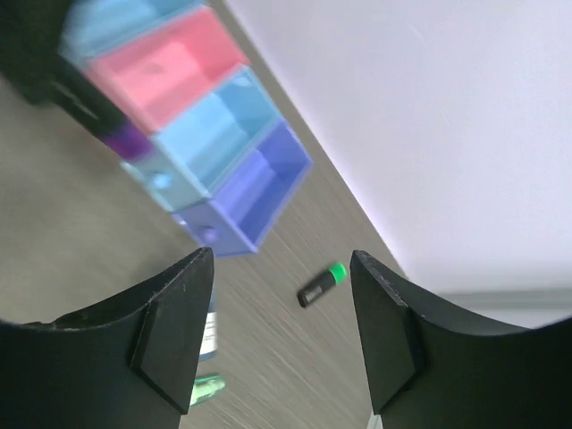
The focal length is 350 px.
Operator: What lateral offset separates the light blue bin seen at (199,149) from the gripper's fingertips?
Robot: Left by 10.6 centimetres.
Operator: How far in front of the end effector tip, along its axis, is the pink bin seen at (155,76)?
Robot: Around 30.0 centimetres.
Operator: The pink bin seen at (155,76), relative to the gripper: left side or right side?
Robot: Left.
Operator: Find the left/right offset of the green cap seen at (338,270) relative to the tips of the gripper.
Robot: Right by 8.2 centimetres.
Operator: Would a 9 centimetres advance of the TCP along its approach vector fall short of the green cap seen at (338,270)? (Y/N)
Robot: Y.
